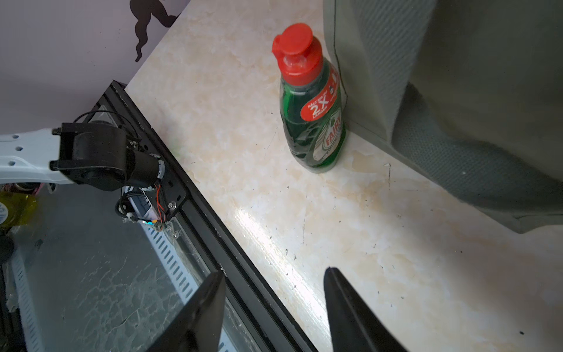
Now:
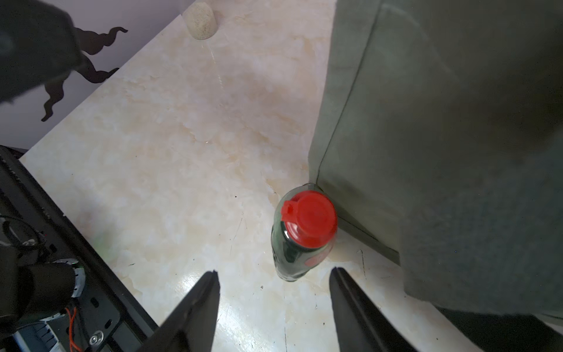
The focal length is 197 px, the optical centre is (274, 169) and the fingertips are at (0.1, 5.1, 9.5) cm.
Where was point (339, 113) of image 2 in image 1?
out of view
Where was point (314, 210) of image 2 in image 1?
[295, 34]
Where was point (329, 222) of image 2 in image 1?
[307, 40]
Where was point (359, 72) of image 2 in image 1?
out of view
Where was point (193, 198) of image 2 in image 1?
[237, 114]
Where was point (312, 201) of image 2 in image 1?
[294, 28]
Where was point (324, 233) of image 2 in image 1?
[302, 49]
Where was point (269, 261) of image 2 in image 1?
[296, 168]
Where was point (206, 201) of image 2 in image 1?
[247, 117]
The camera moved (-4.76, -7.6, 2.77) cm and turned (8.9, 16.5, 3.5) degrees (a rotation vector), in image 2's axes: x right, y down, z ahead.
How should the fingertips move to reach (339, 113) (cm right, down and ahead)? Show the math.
Match in image 1: out of view, so can't triangulate
Depth by eye ≈ 11.1 cm
Right of the camera ≈ 3.6 cm
Down from the camera ≈ -2.9 cm
From the fingertips = (right, down, depth) − fingertips = (3.6, -2.9, 11.1) − (0.1, 5.1, 9.5) = (3.5, -8.0, 1.6) cm
Between the fingers? no
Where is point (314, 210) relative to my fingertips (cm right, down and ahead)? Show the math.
Match in image 1: (295, 34)
Lens distortion: small, but non-square pixels can throw off triangulation
Depth by eye ≈ 10.2 cm
Right of the camera = (x − centre x) × depth / focal length = (314 − 274) × 10.2 / 197 = 2.1 cm
Down from the camera = (y − centre y) × depth / focal length = (210 − 169) × 10.2 / 197 = 2.1 cm
From the fingertips = (right, down, depth) − fingertips = (2.1, 2.1, 10.2) − (0.1, 5.1, 9.5) = (2.0, -3.0, 0.7) cm
Between the fingers? no
